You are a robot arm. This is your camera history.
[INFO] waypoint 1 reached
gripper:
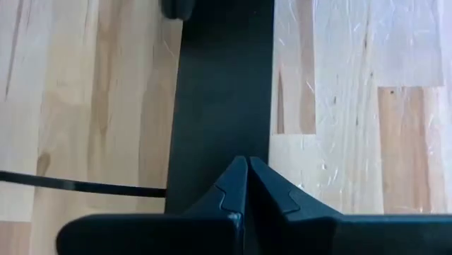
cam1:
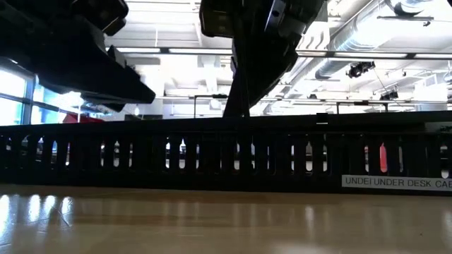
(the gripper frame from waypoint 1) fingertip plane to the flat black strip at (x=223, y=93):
0.054 meters.
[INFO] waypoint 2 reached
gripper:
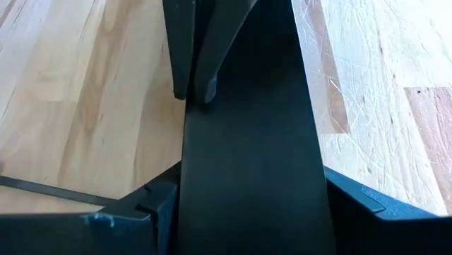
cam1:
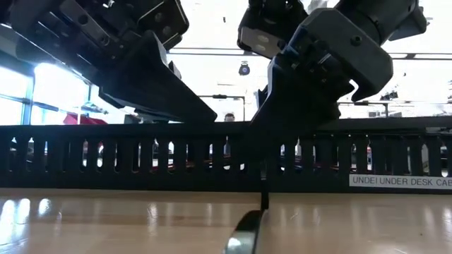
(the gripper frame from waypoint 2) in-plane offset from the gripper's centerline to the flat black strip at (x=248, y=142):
Left by 0.003 meters; up by 0.022 meters.
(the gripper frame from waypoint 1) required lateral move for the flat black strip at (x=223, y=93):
Left.
